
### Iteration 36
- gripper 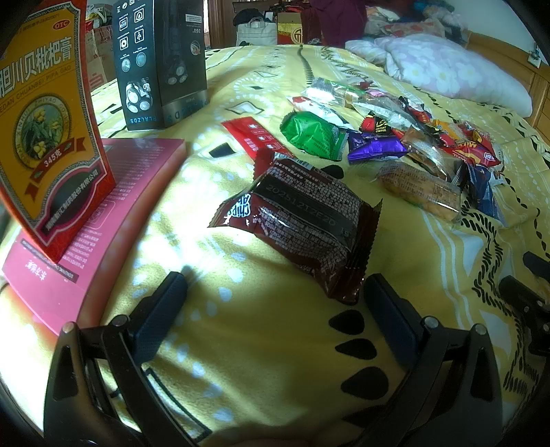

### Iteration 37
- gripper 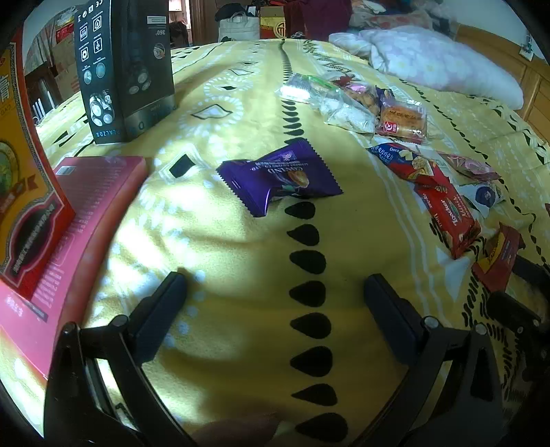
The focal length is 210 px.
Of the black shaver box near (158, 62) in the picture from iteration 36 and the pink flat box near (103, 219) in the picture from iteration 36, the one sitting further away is the black shaver box.
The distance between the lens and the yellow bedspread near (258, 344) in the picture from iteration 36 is 3.3 in.
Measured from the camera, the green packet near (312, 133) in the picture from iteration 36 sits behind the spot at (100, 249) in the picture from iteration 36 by 3.4 in.
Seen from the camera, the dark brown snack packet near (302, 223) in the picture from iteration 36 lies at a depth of 4.4 in.
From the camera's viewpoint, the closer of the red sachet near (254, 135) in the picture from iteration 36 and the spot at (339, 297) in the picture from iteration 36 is the spot at (339, 297) in the picture from iteration 36.
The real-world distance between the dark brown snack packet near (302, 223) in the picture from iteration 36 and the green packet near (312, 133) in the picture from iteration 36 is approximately 4.2 in.
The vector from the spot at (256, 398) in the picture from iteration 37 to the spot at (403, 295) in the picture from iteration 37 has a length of 3.6 in.
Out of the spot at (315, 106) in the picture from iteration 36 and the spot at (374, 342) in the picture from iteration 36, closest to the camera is the spot at (374, 342) in the picture from iteration 36.
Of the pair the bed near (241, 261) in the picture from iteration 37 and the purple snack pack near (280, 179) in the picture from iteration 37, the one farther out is the purple snack pack.
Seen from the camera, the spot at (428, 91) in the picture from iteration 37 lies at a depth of 15.4 in.
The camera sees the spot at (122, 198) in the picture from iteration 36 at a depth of 4.8 in.
